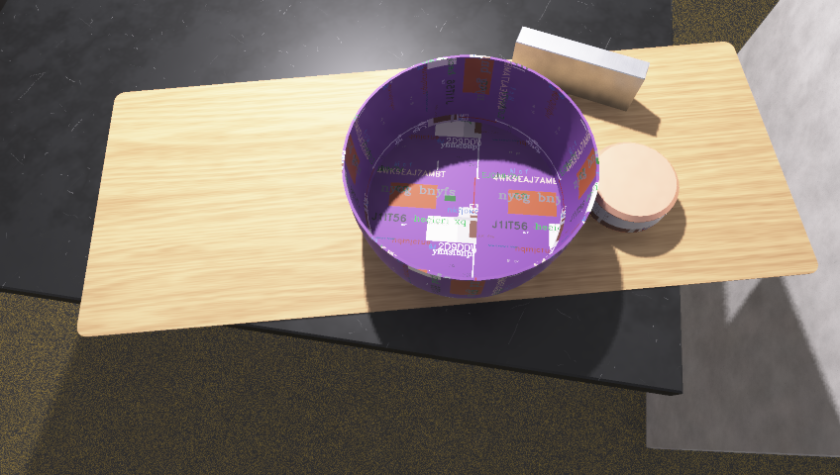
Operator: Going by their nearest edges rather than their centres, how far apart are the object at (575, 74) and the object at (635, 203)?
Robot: 5.8 cm
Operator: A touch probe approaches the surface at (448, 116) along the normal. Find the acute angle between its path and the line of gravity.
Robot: 77°
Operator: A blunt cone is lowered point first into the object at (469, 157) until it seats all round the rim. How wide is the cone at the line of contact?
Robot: 21.0 cm
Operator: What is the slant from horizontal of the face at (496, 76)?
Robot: 88°
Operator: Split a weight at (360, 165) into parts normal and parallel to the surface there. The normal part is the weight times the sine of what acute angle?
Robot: 6°
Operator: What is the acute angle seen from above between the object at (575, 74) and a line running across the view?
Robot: 22°
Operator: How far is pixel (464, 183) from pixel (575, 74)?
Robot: 16.3 cm
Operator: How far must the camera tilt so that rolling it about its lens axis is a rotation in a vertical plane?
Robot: 68°
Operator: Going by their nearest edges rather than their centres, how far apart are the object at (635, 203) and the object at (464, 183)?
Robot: 1.3 cm
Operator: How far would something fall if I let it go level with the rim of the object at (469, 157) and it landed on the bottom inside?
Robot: 8.8 cm
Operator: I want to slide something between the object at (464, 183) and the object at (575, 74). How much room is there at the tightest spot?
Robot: 6.0 cm
